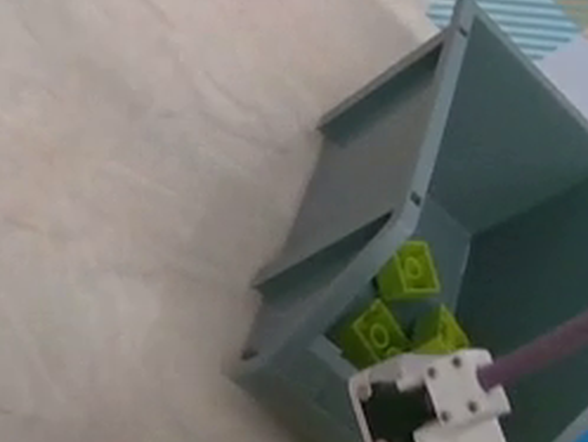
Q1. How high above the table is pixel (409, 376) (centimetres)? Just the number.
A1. 17

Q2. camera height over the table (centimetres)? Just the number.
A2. 36

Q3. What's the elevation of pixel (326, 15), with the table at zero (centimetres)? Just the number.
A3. 0

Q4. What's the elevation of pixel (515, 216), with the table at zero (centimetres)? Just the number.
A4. 4

